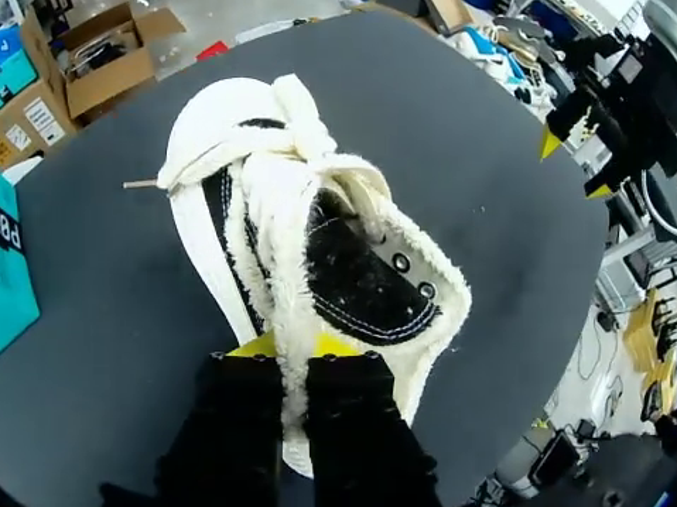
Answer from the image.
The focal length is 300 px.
camera range to point 315,78: 38.0 cm
camera depth of point 420,47: 46.6 cm
point 540,245 → point 315,78 length: 39.8 cm
depth to point 53,259: 23.1 cm
point 108,315 camera distance: 23.1 cm
point 280,4 distance to camera: 174.0 cm
farther of point 505,355 and point 540,245: point 540,245
